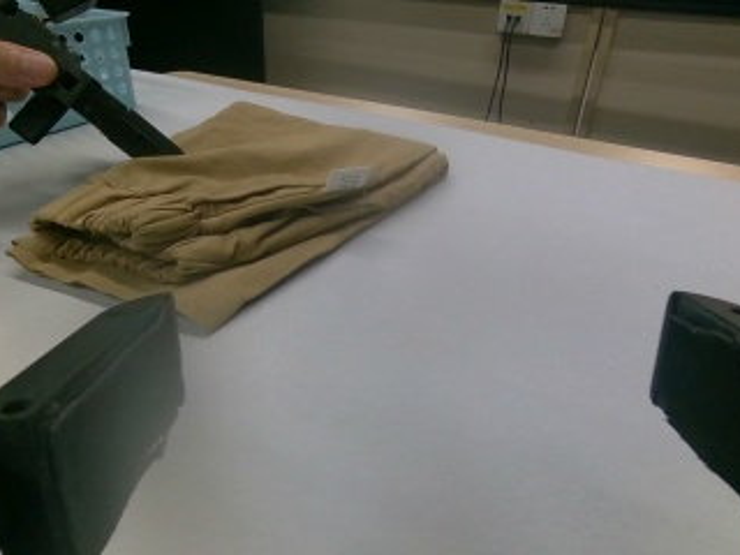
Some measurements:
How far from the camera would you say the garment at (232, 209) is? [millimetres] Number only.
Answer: 261
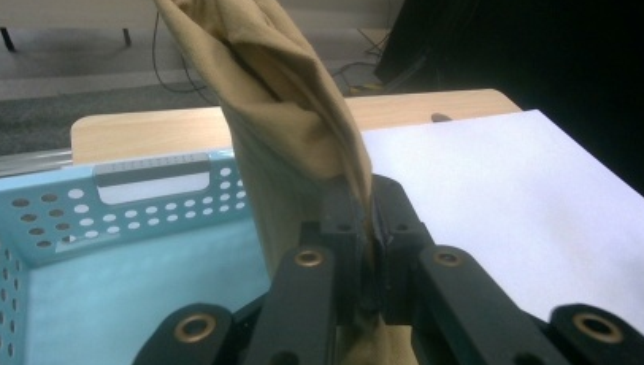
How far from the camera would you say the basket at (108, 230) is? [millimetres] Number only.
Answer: 277
